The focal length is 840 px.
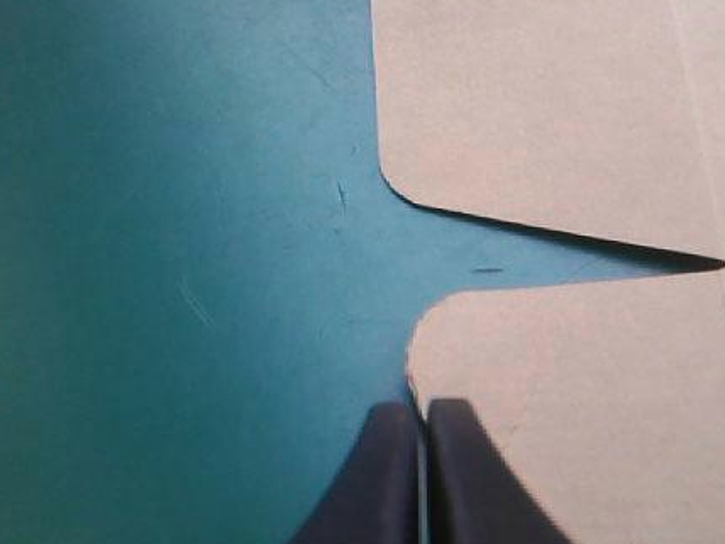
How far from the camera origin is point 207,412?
242 millimetres

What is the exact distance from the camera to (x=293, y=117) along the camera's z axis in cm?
27.4

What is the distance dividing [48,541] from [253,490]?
0.181 ft

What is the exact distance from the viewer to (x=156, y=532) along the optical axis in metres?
0.232

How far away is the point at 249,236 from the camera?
261mm

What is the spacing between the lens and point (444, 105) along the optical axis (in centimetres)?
27.1

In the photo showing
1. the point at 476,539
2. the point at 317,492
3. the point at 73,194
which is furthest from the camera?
the point at 73,194

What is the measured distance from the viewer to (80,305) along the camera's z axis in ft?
0.842

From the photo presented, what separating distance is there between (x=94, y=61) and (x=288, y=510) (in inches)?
6.43

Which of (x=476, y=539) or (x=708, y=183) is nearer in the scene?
(x=476, y=539)

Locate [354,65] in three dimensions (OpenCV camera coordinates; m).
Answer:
(-0.003, -0.070, 0.280)

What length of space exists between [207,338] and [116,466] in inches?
1.67

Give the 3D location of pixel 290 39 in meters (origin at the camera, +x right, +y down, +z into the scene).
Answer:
(-0.024, -0.079, 0.285)

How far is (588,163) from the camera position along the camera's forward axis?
10.15 inches

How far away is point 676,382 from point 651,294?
0.026m

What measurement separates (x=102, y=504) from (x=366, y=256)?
3.94 inches

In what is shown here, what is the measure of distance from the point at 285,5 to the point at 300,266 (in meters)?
0.098

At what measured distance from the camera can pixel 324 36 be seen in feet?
0.935

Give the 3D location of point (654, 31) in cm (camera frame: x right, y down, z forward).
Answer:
(9.8, -8.1, 27.3)

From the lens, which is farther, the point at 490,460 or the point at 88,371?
the point at 88,371

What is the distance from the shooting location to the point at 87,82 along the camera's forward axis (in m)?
0.285

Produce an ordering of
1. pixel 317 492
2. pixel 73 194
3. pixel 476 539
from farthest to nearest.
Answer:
pixel 73 194 → pixel 317 492 → pixel 476 539
